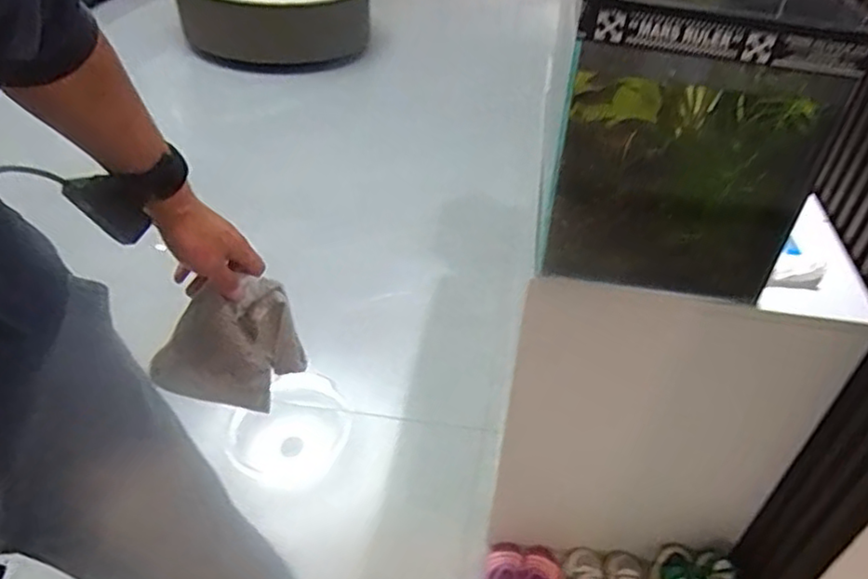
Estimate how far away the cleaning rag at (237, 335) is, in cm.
73.1
